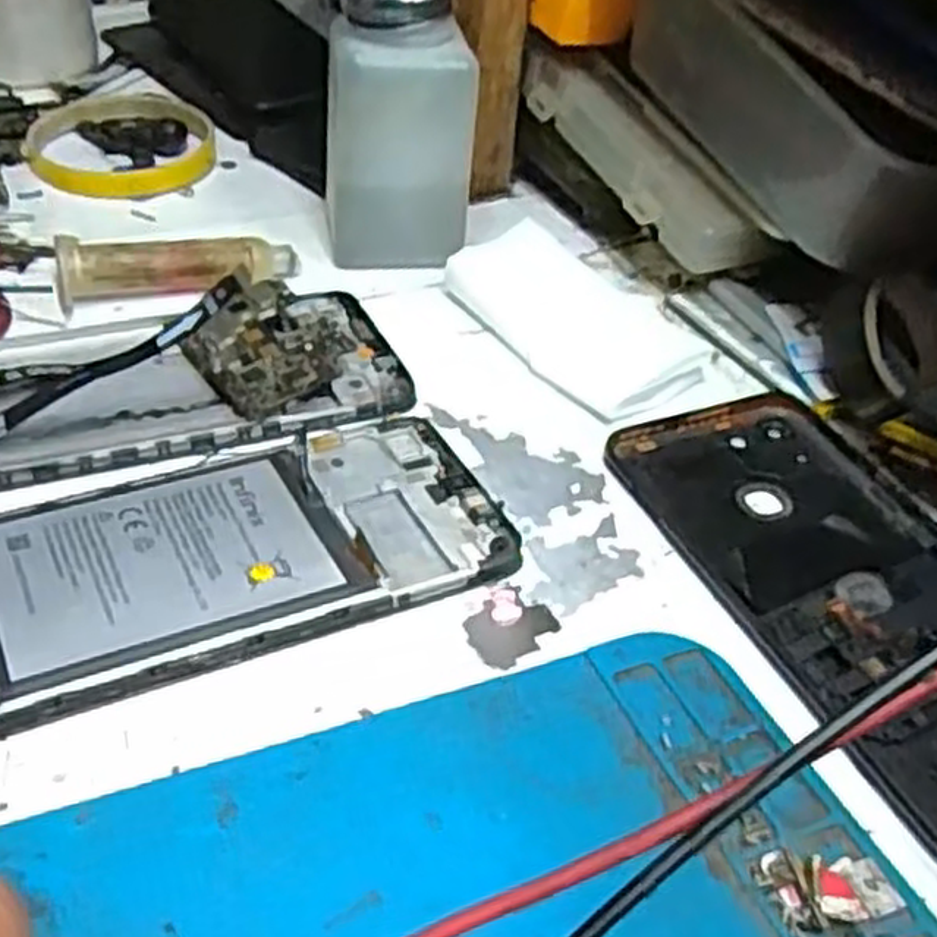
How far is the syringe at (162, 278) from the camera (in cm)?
39.0
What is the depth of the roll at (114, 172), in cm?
47.3
